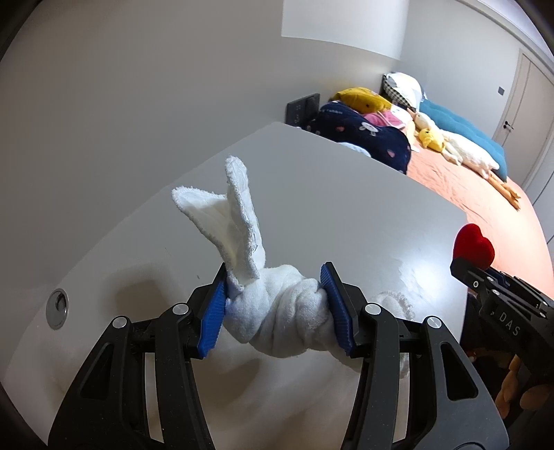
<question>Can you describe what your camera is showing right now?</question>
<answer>I'm looking across a pale tabletop beside a plain wall, with a bunched white cloth close to my black and blue gripper fingers. Another black robotic gripper reaches in from the right, near something red. In the background there is a pile of pillows and soft items on a peach-coloured surface, with a door beyond.</answer>
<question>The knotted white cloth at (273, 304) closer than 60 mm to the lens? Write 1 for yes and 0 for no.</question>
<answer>0</answer>
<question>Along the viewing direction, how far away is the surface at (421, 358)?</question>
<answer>54 mm</answer>
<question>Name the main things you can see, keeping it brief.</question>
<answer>White cloth, pale table, gripper fingers, another gripper, red object, pillows and soft items, wall, door.</answer>
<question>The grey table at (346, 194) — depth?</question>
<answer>329 mm</answer>
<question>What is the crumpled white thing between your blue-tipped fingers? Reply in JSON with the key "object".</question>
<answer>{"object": "cloth"}</answer>
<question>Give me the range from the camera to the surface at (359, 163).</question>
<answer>391 mm</answer>
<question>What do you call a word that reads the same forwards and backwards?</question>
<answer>It's called a palindrome.</answer>
